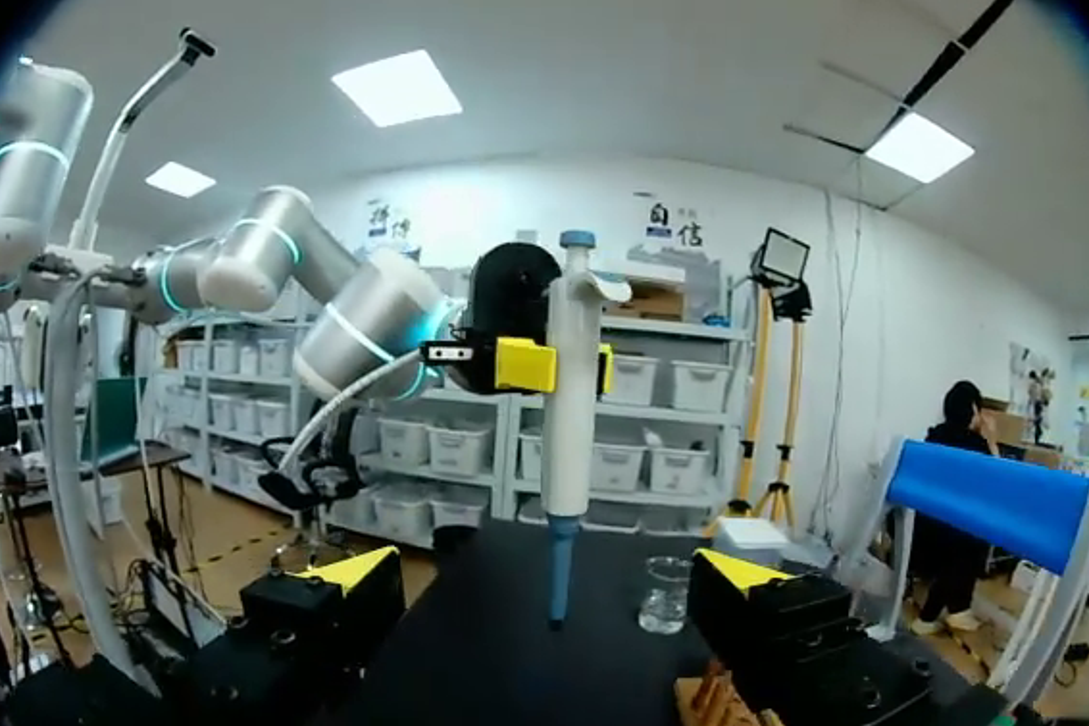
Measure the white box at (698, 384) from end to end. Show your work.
Actual span ≈ 23.2 cm
Endpoints: (696, 411), (701, 363)
Span in pixels = √((701 − 696)² + (411 − 363)²) = 48 px
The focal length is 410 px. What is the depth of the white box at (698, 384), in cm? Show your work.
Depth = focal length × actual span ÷ span in pixels = 410 × 23.2 ÷ 48 = 198.2 cm
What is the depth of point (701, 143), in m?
2.03
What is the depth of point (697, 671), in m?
0.35
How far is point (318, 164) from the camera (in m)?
2.40
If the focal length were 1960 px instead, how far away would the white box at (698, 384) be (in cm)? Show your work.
Depth = focal length × actual span ÷ span in pixels = 1960 × 23.2 ÷ 48 = 947.3 cm
